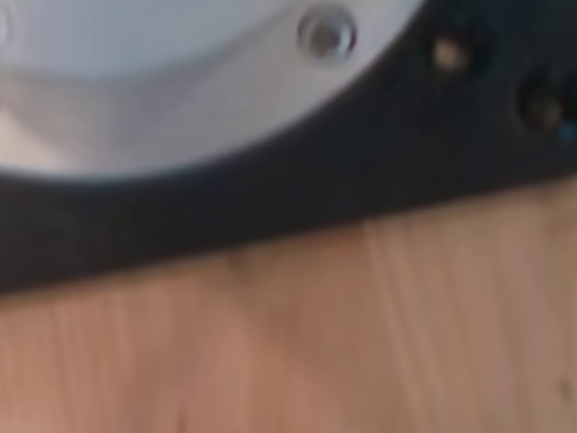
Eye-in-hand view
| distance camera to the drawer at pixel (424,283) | Not visible |
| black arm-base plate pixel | (107,200) |
